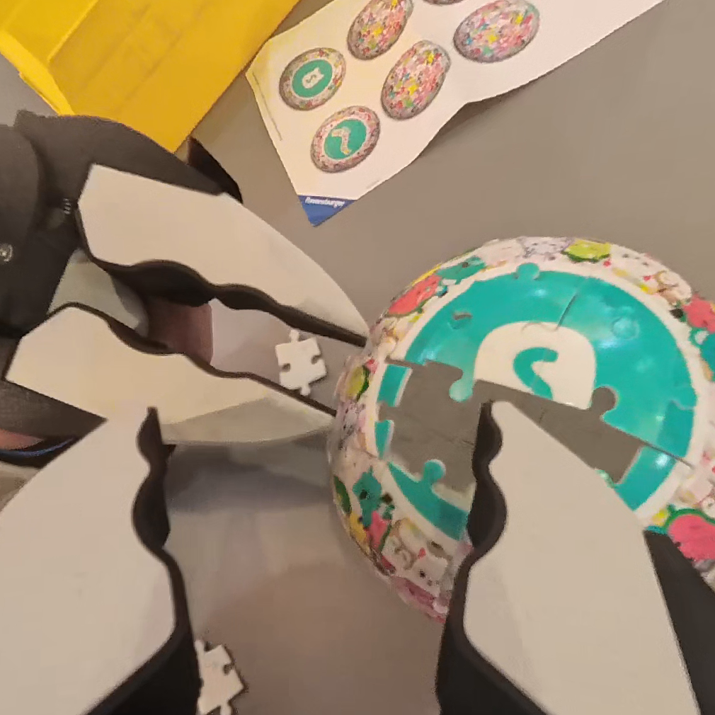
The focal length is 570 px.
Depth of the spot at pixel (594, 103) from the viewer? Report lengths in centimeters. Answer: 31.6 centimeters.
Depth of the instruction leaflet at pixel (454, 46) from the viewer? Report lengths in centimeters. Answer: 35.7 centimeters.
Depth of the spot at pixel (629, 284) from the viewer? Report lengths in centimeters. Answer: 14.7 centimeters.
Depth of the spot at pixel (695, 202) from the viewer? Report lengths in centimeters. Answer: 27.6 centimeters.
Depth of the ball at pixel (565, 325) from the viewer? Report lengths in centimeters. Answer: 13.9 centimeters.
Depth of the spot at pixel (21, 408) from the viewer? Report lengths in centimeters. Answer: 15.5 centimeters.
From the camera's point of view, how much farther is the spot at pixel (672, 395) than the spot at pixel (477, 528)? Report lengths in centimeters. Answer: 2.9 centimeters.
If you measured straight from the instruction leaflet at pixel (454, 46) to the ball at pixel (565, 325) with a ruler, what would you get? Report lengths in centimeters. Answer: 27.1 centimeters.
